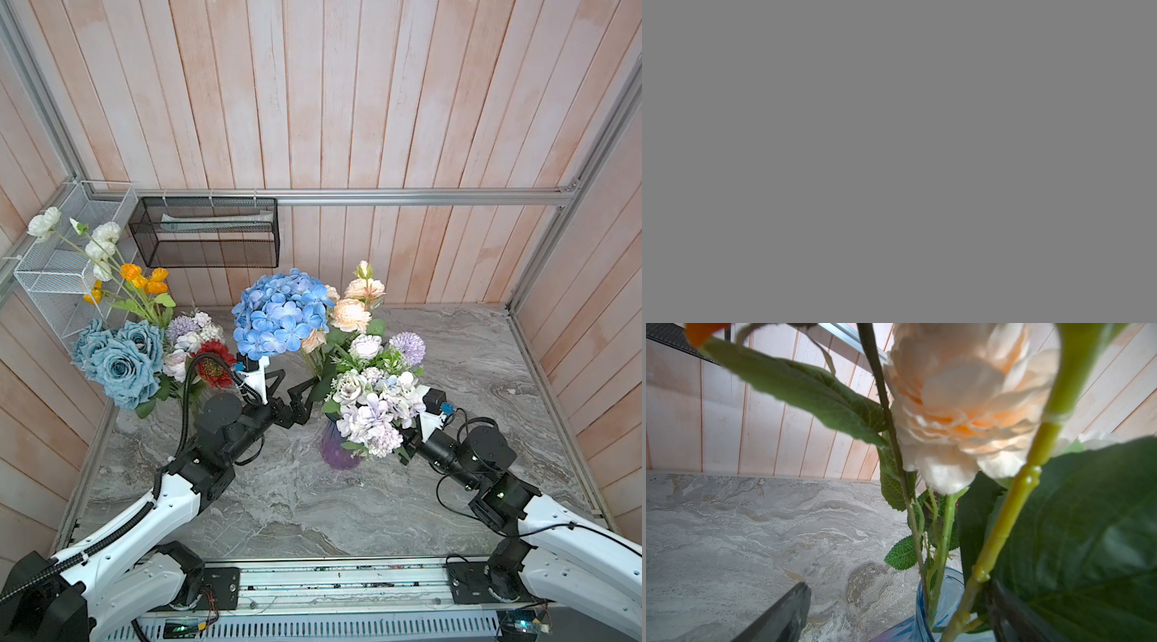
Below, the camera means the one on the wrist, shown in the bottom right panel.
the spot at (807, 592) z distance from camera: 3.6 inches
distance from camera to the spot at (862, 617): 13.0 inches
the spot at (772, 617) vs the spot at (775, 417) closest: The spot at (772, 617)
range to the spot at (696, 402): 14.0 inches
